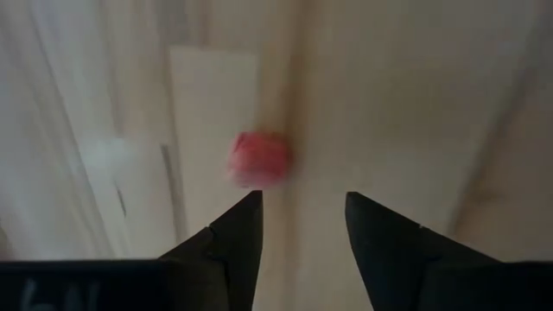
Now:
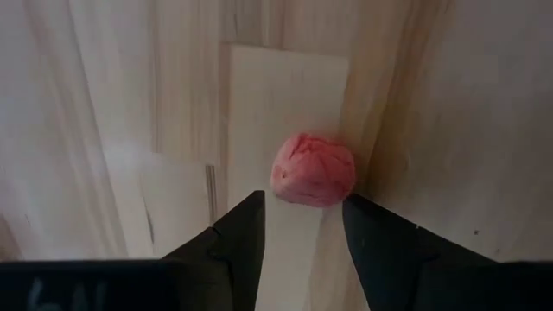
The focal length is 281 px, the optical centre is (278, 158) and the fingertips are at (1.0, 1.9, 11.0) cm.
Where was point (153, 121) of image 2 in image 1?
[115, 115]
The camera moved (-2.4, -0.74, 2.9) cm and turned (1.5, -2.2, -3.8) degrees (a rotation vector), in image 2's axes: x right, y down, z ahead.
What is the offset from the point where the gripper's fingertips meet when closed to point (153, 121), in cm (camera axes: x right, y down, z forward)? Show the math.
In image 1: (115, 115)
Lens distortion: small
Without the rotation = (115, 115) rotated by (-1.5, 2.2, 3.8) degrees = (133, 113)
Parallax in x = 133 − 153 = -20 px
Pixels from centre = 133 − 278 = -145 px
Depth = (focal length × move right − pixels from centre × move ahead) / parallax = (281 × (-2.4) − (-145) × 2.9) / (-20) = (-674.4 − (-420.5)) / (-20) = -253.9 / (-20) = 12.7 cm
Right of the camera = (x − centre x) × depth / focal length = (153 − 278) × 12.7 / 281 = -5.6 cm
Down from the camera = (y − centre y) × depth / focal length = (121 − 158) × 12.7 / 281 = -1.7 cm
From the fingertips = (right, down, depth) − fingertips = (-5.6, -1.7, 12.7) − (1.0, 1.9, 11.0) = (-6.6, -3.6, 1.7) cm
Between the fingers? no
